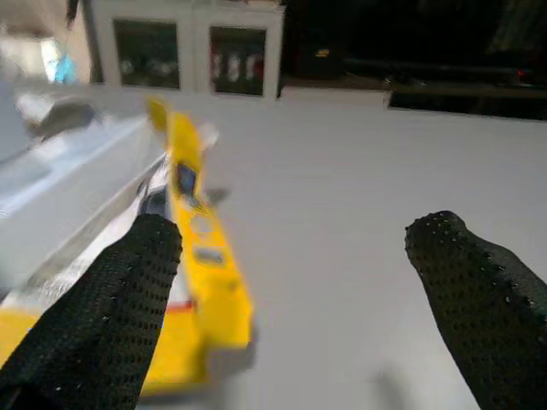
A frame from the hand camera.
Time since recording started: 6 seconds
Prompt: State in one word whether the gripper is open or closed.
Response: open

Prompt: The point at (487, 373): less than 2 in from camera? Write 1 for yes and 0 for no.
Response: 0

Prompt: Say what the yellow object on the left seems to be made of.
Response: It seems to be made of thin, flexible plastic packaging.

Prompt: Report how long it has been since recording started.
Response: 6 seconds

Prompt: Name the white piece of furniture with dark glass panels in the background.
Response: a glass-door cabinet

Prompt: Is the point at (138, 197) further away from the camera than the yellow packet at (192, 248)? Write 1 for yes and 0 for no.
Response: 1

